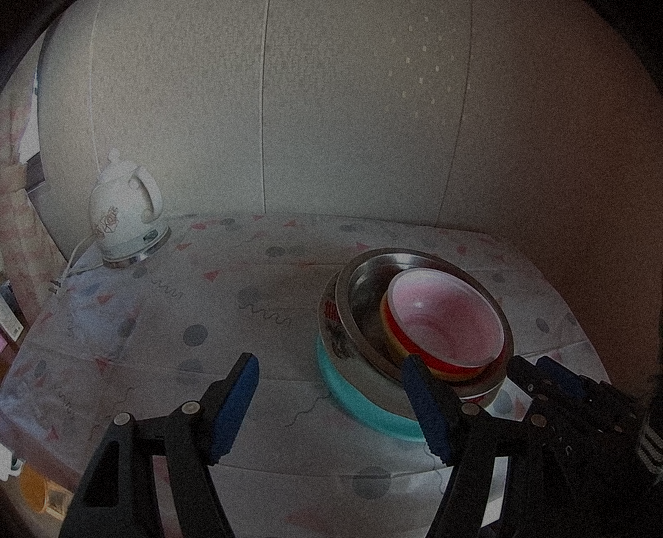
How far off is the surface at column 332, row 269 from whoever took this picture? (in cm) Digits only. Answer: 35.8
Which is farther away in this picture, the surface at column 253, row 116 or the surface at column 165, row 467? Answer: surface at column 253, row 116
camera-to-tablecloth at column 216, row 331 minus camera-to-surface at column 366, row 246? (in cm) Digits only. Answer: -15.3
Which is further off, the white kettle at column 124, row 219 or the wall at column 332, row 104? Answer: wall
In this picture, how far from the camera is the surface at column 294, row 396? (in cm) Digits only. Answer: 21.4
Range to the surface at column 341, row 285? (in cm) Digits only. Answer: 21.2
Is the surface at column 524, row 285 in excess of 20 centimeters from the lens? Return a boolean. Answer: True
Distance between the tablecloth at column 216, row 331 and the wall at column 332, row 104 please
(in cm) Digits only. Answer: 41.3
